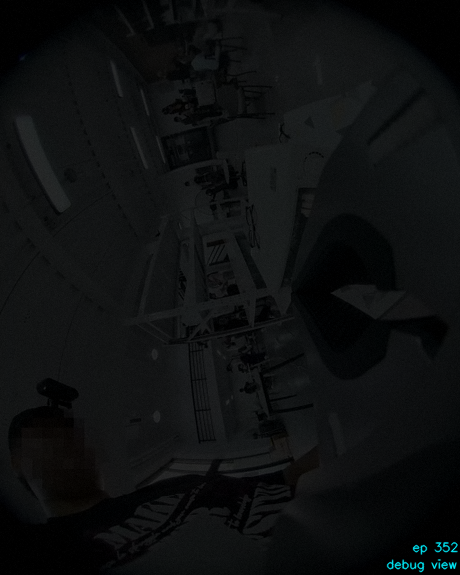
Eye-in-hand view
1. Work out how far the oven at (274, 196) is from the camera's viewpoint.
0.26 meters
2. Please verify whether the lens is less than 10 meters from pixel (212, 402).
yes
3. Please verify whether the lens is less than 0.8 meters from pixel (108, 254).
no
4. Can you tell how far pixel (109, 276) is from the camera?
1.77 meters
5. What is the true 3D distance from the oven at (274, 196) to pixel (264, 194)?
0.05 meters
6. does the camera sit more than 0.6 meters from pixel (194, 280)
yes
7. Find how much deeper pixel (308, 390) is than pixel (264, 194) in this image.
1.36 meters
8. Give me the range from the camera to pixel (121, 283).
1.94 meters
